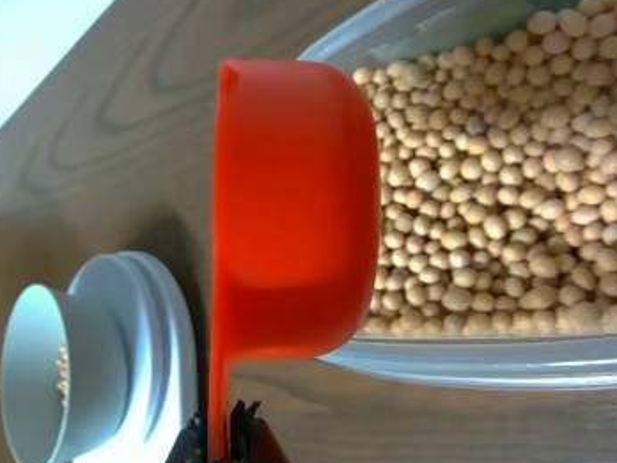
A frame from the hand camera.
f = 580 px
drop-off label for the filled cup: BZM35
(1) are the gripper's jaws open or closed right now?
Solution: the gripper looks closed, pinching the handle of the thing it's carrying.
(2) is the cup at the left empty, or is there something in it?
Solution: it has a few beans in it, so it isn't empty.
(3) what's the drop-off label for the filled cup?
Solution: the drop-off label for the filled cup is BZM35.
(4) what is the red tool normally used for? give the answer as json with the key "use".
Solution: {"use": "scooping and transferring loose food or dry goods"}
(5) Is the distance from the camera to the red plastic scoop at (295,196) greater than the distance to the table at (144,125)?
Solution: No.
